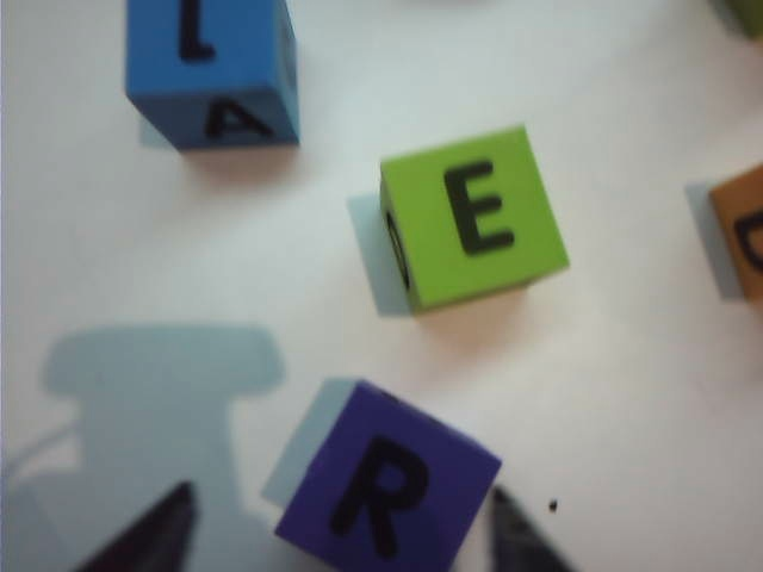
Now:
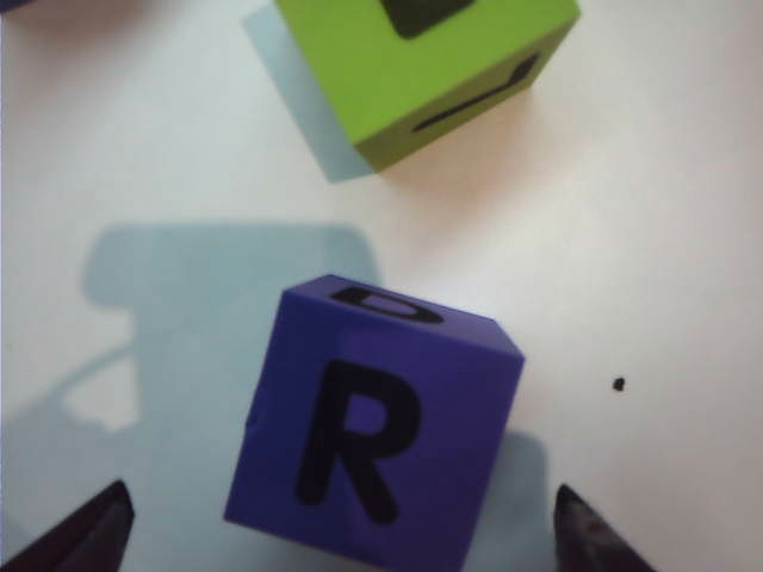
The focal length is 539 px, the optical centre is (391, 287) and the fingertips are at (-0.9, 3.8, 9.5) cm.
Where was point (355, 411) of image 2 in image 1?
[384, 474]
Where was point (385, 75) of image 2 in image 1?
[451, 272]
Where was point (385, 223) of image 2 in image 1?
[412, 353]
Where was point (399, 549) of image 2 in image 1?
out of view
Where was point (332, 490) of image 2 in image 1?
[355, 527]
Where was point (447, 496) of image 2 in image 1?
[433, 547]
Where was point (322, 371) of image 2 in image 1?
[368, 442]
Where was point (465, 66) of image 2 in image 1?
[498, 278]
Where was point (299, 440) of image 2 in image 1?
[341, 487]
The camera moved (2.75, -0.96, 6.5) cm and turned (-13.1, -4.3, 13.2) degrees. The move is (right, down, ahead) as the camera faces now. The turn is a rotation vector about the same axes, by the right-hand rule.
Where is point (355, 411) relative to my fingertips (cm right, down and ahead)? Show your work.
In image 1: (384, 474)
Lens distortion: small
Corrected for the turn = (384, 474) rotated by (13.1, 4.3, -13.2) degrees = (451, 338)
Shift in x = 451 - 355 = 96 px
Pixels from centre = 451 - 391 = 60 px
Depth = (focal length * move right - pixels from centre * move ahead) / shift = (539 * 2.75 - 60 * 6.5) / 96 = (1482.25 - 390) / 96 = 1092.25 / 96 = 11.4 cm
Right of the camera = (x - centre x) * depth / focal length = (355 - 391) * 11.4 / 539 = -0.8 cm
Down from the camera = (y - centre y) * depth / focal length = (411 - 287) * 11.4 / 539 = 2.6 cm
Offset = (right, down, depth) - fingertips = (-0.8, 2.6, 11.4) - (-0.9, 3.8, 9.5) = (0.1, -1.2, 1.9) cm
Between the fingers? no
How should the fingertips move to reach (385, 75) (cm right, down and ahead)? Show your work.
In image 1: (451, 272)
Lens distortion: small
Corrected for the turn = (451, 272) rotated by (13.1, 4.3, -13.2) degrees = (475, 127)
Shift in x = 475 - 385 = 90 px
Pixels from centre = 475 - 391 = 84 px
Depth = (focal length * move right - pixels from centre * move ahead) / shift = (539 * 2.75 - 84 * 6.5) / 90 = (1482.25 - 546) / 90 = 936.25 / 90 = 10.4 cm
Right of the camera = (x - centre x) * depth / focal length = (385 - 391) * 10.4 / 539 = -0.1 cm
Down from the camera = (y - centre y) * depth / focal length = (75 - 287) * 10.4 / 539 = -4.1 cm
Offset = (right, down, depth) - fingertips = (-0.1, -4.1, 10.4) - (-0.9, 3.8, 9.5) = (0.8, -7.9, 0.9) cm
Between the fingers? no
